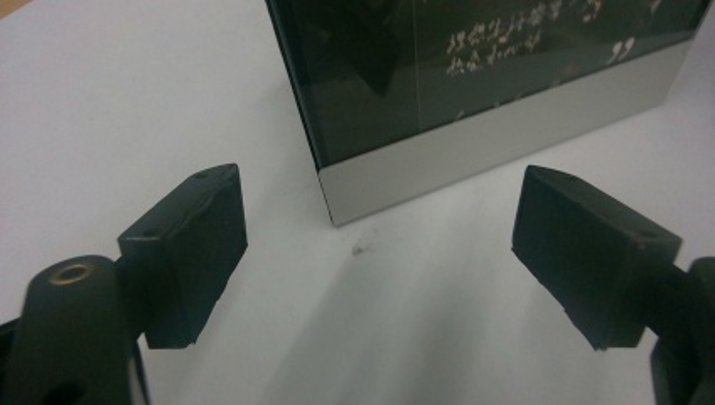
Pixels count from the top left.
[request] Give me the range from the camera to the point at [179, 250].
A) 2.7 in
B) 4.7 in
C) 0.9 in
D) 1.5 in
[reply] A)
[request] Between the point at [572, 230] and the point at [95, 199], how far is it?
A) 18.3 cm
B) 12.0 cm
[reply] A)
